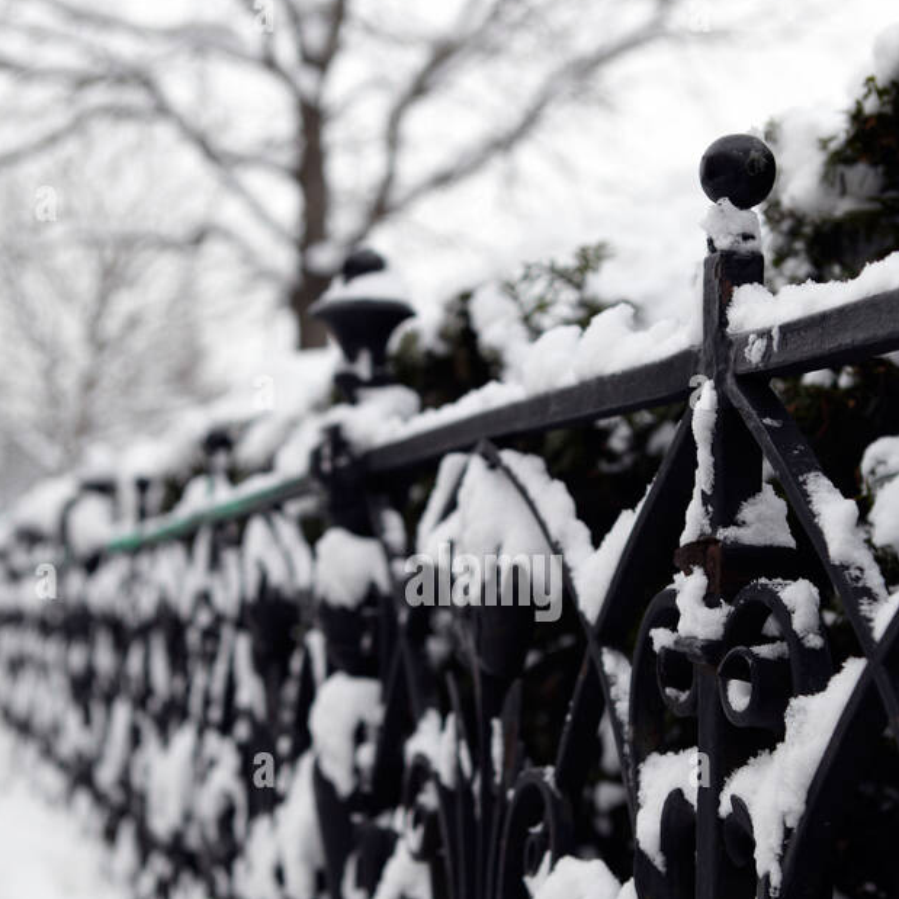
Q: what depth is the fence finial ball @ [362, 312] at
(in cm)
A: 300.4
